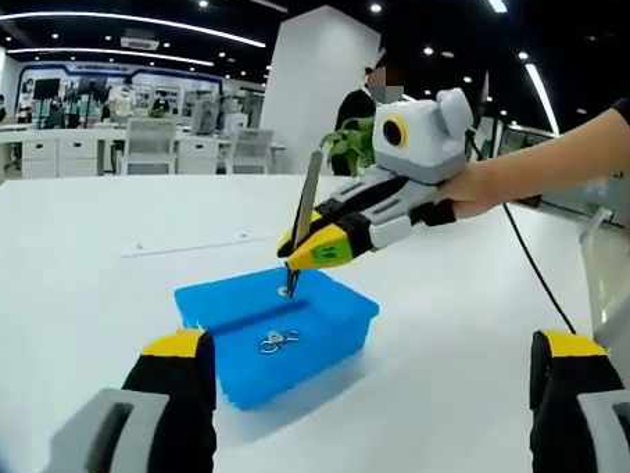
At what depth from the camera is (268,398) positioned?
0.709 ft

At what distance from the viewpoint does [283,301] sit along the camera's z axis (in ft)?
1.144

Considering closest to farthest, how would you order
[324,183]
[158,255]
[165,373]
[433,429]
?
[165,373]
[433,429]
[158,255]
[324,183]

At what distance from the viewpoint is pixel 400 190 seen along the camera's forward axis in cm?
23.8

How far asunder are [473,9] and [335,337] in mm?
3865

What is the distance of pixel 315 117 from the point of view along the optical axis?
3.257m

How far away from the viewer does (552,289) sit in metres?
0.439

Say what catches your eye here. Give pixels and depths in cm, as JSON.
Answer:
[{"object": "washers", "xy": [278, 340], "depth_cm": 28.4}, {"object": "container", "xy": [337, 311], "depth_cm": 32.2}]

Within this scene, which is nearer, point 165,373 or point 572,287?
point 165,373

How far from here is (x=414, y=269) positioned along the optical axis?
505 mm

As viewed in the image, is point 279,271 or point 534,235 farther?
point 534,235

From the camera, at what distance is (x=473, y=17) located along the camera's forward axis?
2463 millimetres

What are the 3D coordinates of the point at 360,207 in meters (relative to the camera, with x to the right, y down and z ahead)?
(0.040, -0.026, 0.260)

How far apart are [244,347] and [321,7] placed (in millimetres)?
3989

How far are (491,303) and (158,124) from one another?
2526 mm

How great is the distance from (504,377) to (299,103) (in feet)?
11.406

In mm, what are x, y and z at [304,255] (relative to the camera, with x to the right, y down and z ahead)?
(-8, 15, 220)

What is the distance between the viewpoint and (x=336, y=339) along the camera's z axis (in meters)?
0.252
